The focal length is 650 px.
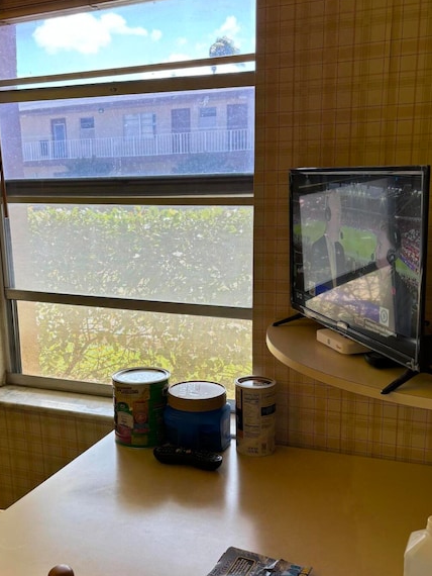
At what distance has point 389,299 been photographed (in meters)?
1.16

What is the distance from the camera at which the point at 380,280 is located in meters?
1.19

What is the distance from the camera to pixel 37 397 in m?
2.10

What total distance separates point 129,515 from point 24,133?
4.28 ft

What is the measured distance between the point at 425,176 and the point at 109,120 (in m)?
1.16

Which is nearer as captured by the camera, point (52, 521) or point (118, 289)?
point (52, 521)

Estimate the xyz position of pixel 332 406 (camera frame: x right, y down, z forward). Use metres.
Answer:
(0.29, 0.30, 1.62)

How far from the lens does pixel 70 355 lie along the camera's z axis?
2133 millimetres

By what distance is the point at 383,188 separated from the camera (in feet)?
3.85

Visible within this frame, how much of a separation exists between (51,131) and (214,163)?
561 mm

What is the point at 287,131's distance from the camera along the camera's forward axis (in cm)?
160

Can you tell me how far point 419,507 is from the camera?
1.35m

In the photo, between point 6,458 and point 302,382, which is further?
point 6,458

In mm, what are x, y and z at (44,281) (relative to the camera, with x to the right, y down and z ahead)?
(-567, -22, 2128)

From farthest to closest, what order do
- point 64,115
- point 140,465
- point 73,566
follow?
point 64,115 → point 140,465 → point 73,566

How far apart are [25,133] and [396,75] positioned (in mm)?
1164

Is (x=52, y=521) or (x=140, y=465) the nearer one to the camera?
(x=52, y=521)

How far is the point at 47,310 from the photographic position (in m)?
2.15

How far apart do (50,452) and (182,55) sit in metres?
1.26

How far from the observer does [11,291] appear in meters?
2.18

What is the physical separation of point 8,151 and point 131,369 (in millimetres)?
874

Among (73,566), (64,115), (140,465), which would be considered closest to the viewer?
(73,566)

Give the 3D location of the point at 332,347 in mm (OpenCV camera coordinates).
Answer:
(241, 123, 1356)
